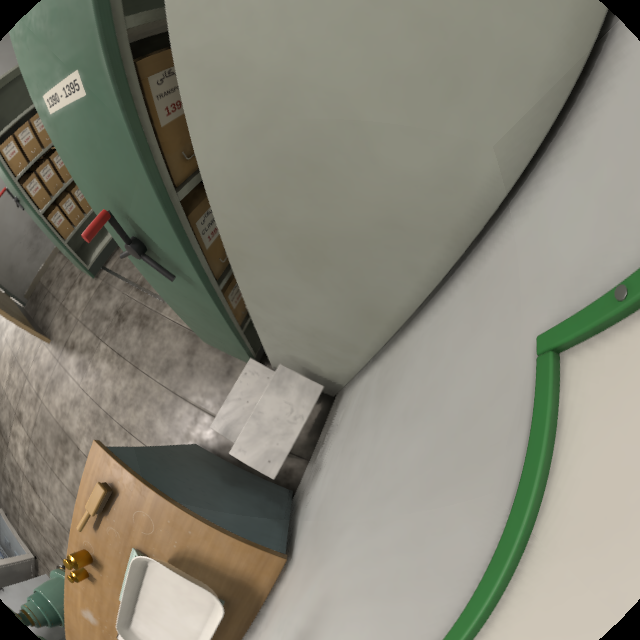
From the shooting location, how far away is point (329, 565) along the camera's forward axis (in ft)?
0.779

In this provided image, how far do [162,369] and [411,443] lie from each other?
1585mm

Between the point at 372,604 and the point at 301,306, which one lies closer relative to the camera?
the point at 372,604

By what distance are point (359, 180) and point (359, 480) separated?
1.319 feet

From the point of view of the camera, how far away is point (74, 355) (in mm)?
1320

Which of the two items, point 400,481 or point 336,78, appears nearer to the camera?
point 336,78

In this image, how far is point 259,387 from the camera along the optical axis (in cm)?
115.4

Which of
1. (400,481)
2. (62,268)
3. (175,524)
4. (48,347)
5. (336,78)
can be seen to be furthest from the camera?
(62,268)

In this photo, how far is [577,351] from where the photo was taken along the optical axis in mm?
73

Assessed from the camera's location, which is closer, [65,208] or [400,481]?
[400,481]

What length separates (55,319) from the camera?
1.409 metres

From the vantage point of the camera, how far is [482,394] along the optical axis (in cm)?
15.4

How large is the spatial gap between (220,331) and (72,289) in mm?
1959

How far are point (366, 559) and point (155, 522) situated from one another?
25.06 inches

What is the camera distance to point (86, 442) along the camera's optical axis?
1.089 meters

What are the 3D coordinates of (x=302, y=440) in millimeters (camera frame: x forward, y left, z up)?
(1291, 96, -658)

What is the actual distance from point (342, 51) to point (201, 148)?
220mm

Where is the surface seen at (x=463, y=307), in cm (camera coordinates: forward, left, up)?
(24.3, -15.3, 1.3)

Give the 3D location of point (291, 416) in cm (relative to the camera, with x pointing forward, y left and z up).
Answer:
(87.9, 10.3, -35.0)

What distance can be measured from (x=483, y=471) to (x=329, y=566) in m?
0.289

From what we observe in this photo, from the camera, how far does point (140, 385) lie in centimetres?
131.6

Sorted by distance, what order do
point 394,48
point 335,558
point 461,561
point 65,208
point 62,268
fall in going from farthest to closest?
point 62,268, point 65,208, point 335,558, point 394,48, point 461,561

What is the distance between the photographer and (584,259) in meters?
0.083
